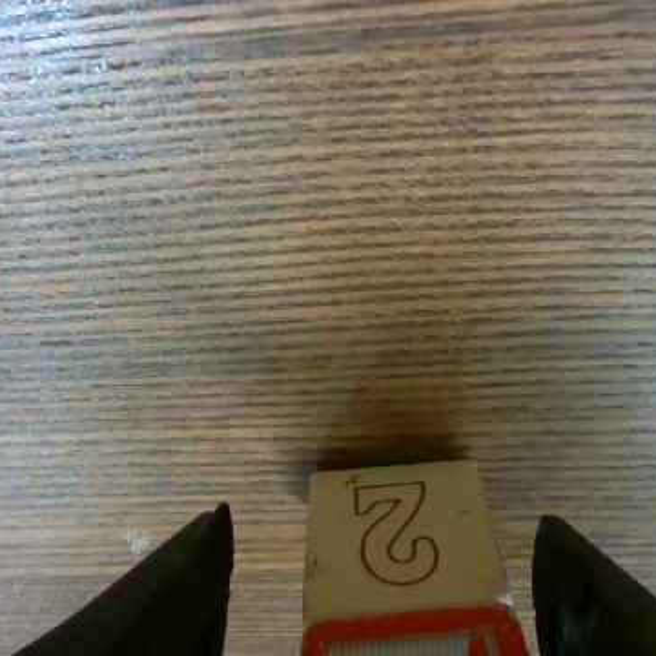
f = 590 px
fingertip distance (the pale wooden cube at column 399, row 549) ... 0.2in
